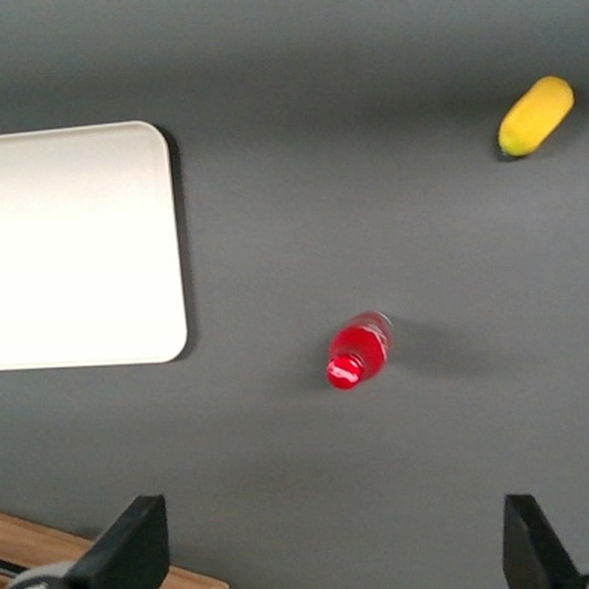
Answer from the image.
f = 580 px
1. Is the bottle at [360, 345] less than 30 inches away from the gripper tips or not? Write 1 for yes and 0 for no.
1
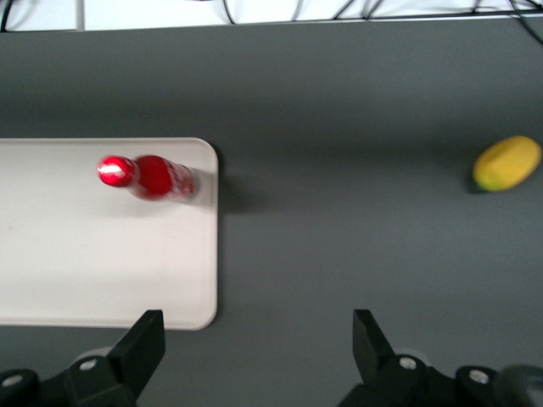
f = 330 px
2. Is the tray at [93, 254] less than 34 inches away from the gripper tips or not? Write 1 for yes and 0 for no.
1
